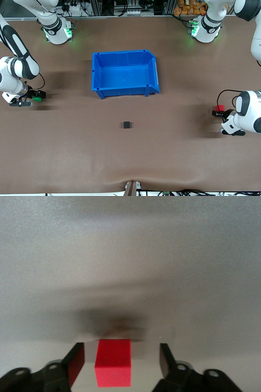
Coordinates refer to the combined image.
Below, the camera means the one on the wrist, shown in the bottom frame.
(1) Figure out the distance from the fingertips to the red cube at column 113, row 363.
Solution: 2.1 centimetres
